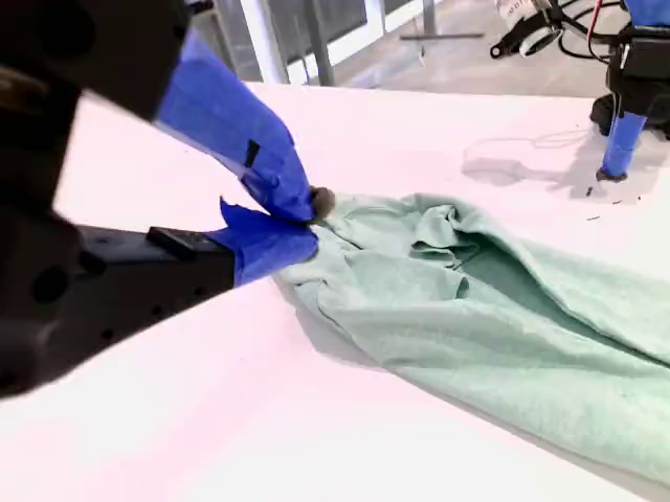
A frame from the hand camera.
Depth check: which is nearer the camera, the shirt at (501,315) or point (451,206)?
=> the shirt at (501,315)
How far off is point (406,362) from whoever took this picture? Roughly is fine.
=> approx. 17 centimeters
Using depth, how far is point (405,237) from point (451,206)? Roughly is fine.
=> approx. 3 centimeters
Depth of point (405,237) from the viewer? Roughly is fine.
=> approx. 21 centimeters
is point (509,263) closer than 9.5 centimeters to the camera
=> nope
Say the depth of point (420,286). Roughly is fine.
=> approx. 18 centimeters
